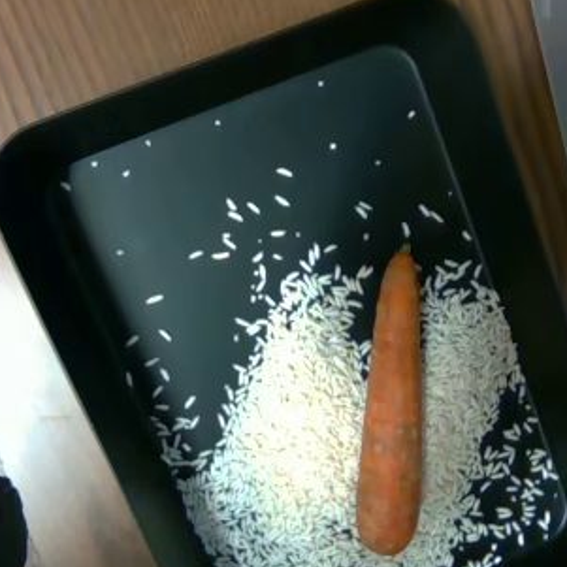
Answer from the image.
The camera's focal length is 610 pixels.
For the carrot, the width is 24 millimeters.
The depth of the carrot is 257 millimeters.
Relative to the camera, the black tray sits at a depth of 231 millimeters.
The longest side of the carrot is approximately 131 millimeters.
